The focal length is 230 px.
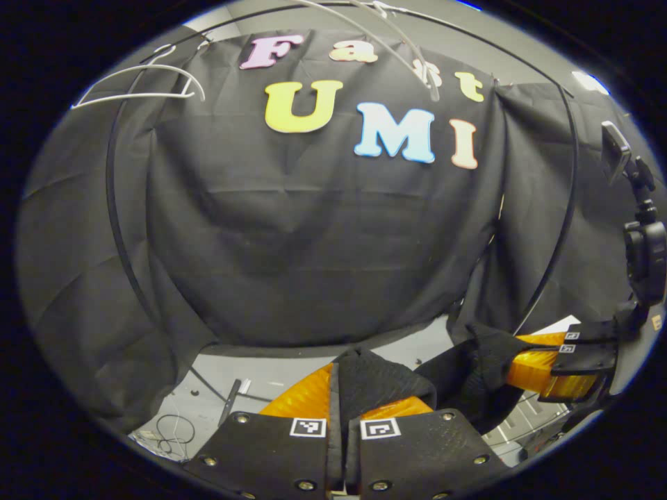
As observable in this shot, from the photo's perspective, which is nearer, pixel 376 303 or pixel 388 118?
pixel 388 118

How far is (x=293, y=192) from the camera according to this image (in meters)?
0.793

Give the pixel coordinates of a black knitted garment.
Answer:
(483, 368)

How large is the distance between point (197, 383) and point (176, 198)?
109.3 centimetres

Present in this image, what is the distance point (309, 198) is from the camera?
80.5 cm

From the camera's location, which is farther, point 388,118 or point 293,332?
point 293,332

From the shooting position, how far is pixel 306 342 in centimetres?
114.1

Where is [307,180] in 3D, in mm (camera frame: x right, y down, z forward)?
(-99, -294, 785)

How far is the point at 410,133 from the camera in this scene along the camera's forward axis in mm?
757

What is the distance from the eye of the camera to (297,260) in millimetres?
888

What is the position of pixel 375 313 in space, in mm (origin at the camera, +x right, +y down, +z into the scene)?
(219, 381, 1113)

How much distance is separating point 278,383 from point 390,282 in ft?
2.747

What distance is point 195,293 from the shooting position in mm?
889

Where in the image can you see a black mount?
[647,250]

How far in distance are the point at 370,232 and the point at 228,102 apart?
0.871 metres

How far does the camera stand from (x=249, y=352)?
1.076 meters

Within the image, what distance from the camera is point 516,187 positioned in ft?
2.425

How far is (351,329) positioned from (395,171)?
91.7 centimetres

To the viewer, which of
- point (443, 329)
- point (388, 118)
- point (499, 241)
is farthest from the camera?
point (443, 329)
